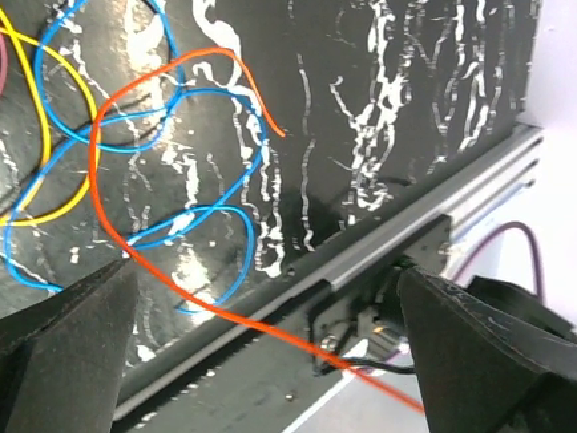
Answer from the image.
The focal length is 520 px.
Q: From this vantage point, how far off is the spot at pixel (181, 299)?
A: 318 millimetres
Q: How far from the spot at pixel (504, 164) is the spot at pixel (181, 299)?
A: 429 millimetres
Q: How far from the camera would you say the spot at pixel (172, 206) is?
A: 288 millimetres
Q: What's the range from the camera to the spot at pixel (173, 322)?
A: 319 millimetres
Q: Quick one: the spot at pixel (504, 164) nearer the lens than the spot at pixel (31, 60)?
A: no
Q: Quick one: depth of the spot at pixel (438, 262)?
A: 533 millimetres
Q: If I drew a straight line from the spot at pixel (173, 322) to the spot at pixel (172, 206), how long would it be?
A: 77 millimetres
